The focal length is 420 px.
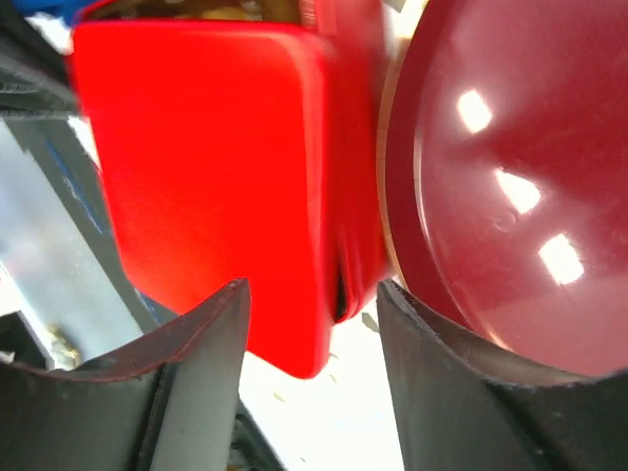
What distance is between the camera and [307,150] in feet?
0.57

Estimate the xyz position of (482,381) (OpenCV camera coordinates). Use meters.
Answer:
(0.025, 0.022, 0.062)

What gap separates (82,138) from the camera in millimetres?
419

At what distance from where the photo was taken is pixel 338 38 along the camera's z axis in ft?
0.53

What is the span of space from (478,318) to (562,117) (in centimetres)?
11.4

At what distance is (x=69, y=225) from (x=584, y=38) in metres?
0.55

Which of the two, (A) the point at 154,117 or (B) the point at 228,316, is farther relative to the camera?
(A) the point at 154,117

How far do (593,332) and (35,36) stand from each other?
1.134 ft

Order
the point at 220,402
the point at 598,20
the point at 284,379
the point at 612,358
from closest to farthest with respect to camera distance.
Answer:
the point at 220,402
the point at 598,20
the point at 612,358
the point at 284,379

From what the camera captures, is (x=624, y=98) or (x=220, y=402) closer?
(x=220, y=402)

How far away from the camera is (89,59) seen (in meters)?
0.23

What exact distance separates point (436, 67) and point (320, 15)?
6.3cm

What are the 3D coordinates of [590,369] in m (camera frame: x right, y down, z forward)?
(0.140, 0.068, 0.207)

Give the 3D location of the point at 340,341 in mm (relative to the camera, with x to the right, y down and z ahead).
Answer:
(20, 79, 311)

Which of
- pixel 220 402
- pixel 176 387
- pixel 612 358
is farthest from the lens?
pixel 612 358

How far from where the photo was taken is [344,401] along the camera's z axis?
1.102 ft

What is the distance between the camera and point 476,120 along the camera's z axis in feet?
0.62

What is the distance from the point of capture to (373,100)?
0.20 metres

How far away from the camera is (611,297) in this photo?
188 mm

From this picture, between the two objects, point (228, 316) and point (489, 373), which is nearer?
point (489, 373)

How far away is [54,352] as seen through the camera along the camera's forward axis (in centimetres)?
74.9

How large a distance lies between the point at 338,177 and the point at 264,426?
0.34 meters

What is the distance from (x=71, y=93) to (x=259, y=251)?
0.16 meters
